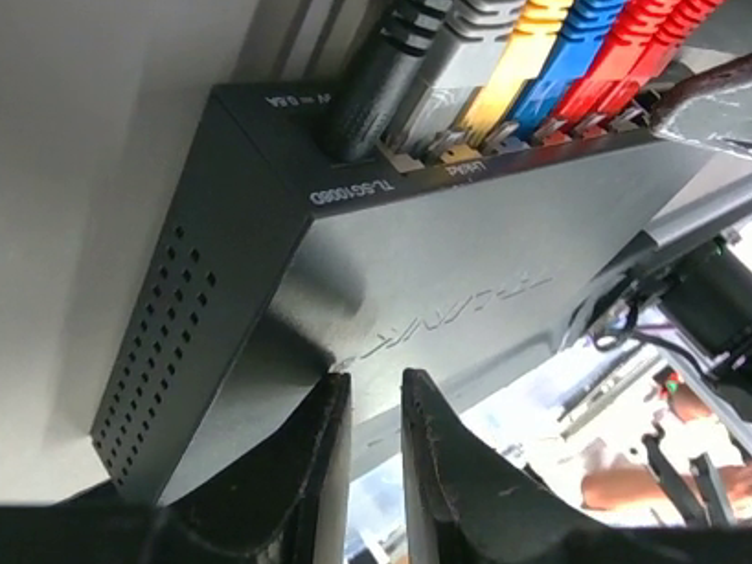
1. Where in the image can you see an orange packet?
not in the image
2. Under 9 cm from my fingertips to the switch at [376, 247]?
yes
